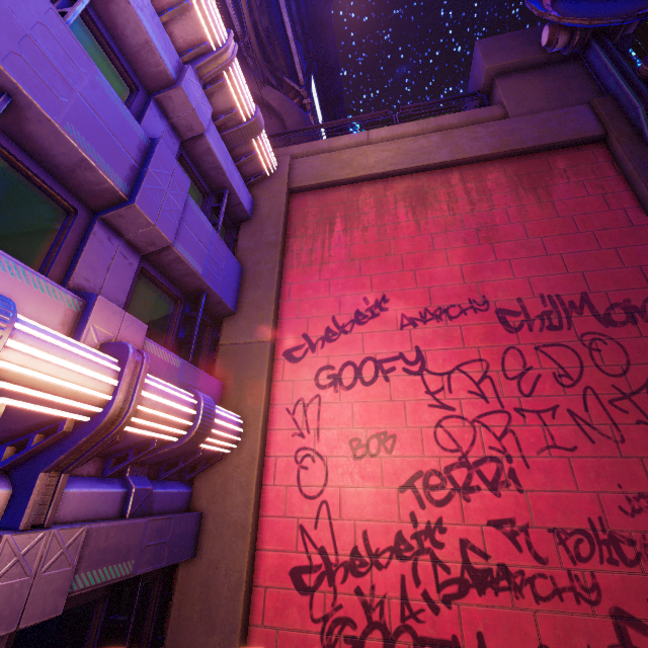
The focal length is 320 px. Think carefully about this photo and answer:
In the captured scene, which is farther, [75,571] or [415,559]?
[415,559]

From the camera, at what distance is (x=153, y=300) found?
6.00m

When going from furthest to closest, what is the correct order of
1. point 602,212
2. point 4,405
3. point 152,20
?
point 602,212, point 152,20, point 4,405

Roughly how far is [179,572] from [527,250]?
9.11m

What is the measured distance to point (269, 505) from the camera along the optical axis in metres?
5.89

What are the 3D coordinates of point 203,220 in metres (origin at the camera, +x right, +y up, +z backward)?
(-2.45, 2.10, -6.55)

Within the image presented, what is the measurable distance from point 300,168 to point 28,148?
274 inches

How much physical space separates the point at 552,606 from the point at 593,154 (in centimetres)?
934

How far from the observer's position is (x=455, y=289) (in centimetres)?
704

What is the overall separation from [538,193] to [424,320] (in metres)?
4.29

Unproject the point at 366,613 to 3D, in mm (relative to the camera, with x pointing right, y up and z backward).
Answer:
(639, -4395, -4926)

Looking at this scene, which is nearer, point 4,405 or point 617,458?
point 4,405

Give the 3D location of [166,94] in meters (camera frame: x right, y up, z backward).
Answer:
(-2.92, 4.26, -6.01)

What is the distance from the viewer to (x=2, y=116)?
3.52 metres

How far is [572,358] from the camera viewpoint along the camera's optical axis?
5.90 metres

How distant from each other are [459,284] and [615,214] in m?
3.68

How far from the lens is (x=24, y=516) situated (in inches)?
122

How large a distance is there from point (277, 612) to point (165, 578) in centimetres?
198

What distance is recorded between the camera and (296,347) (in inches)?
285

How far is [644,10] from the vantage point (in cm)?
777

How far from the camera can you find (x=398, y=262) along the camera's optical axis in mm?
7664

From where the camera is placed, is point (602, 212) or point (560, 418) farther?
point (602, 212)

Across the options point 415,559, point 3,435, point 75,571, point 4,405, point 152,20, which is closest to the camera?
point 4,405
